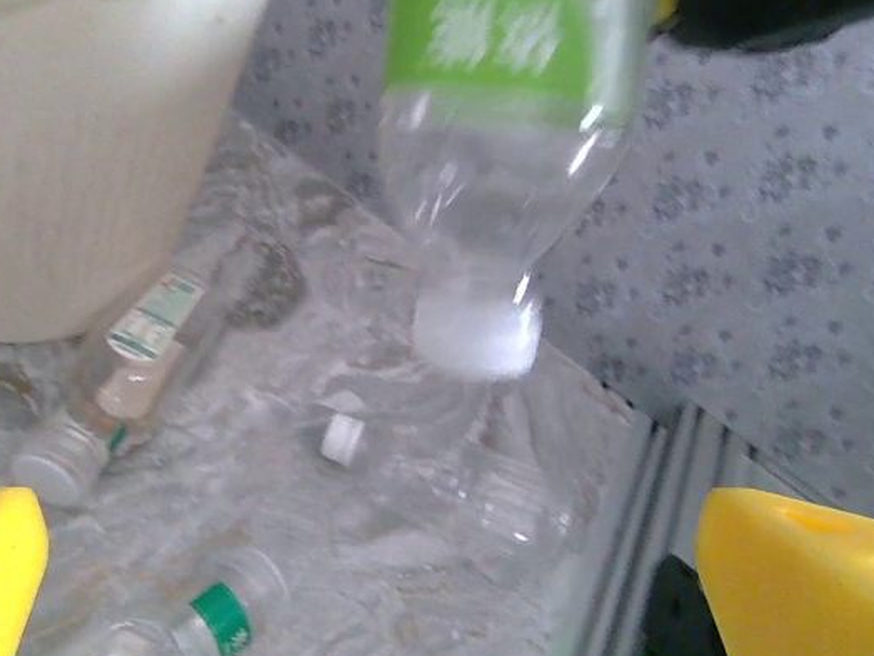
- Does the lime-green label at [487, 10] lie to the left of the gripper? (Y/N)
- N
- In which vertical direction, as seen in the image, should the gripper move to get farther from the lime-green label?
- Down
